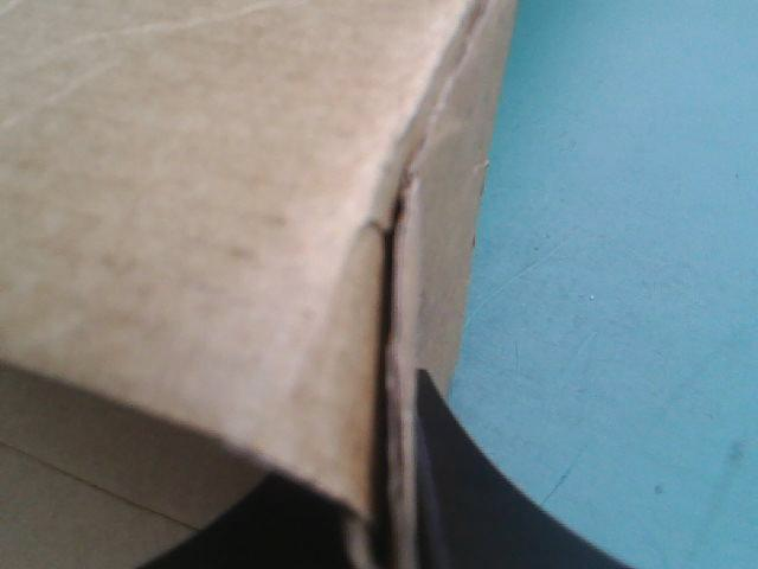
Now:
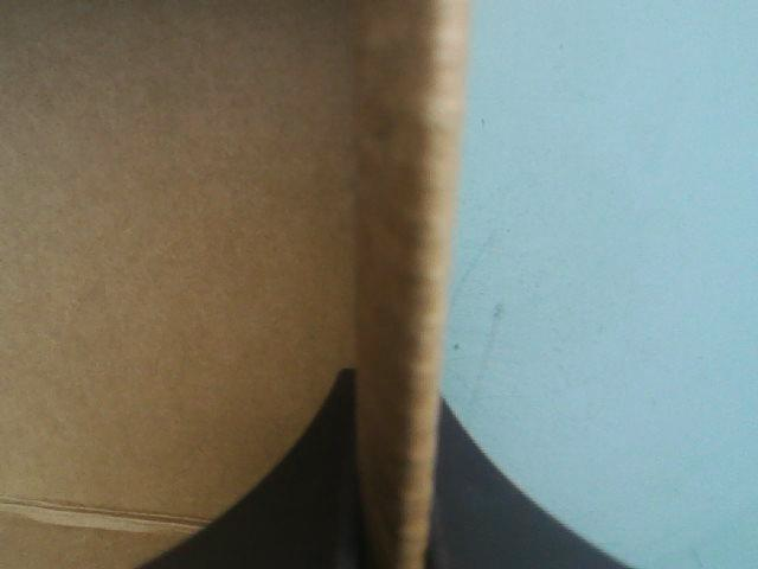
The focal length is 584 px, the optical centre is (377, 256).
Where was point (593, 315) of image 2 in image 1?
out of view
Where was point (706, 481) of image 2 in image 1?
out of view
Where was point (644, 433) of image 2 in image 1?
out of view
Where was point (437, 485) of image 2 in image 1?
on the gripper
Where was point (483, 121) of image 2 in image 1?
[727, 180]
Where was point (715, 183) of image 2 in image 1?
out of view
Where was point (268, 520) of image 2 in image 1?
on the gripper
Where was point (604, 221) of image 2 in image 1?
out of view
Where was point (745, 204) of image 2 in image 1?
out of view
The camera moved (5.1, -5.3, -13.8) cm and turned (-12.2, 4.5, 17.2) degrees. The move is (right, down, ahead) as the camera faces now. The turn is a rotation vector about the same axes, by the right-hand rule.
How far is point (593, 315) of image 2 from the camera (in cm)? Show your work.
Match in image 1: out of view, so can't triangulate
Depth ≈ 39.9 cm
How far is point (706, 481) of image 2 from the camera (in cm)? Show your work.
Match in image 1: out of view, so can't triangulate
Depth ≈ 36.7 cm
